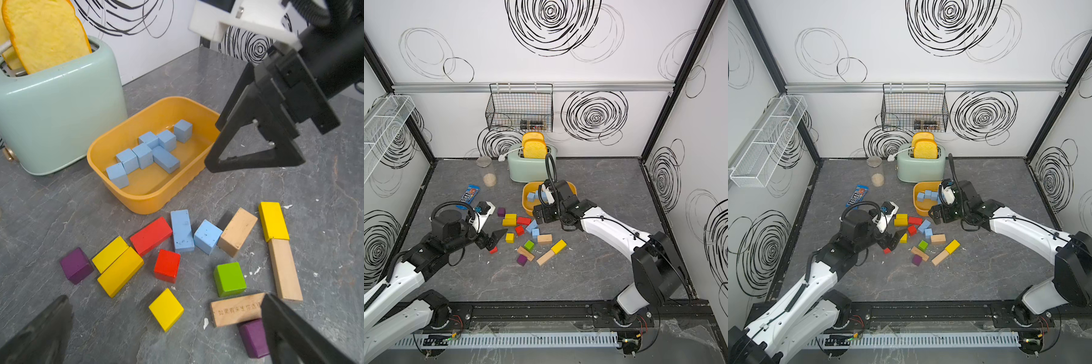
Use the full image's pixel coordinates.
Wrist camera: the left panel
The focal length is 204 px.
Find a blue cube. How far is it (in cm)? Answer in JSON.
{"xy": [207, 236], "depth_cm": 28.6}
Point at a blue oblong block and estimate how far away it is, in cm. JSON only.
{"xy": [182, 231], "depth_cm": 30.8}
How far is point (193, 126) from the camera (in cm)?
44.9
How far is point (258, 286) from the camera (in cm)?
27.4
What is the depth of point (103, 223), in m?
0.336
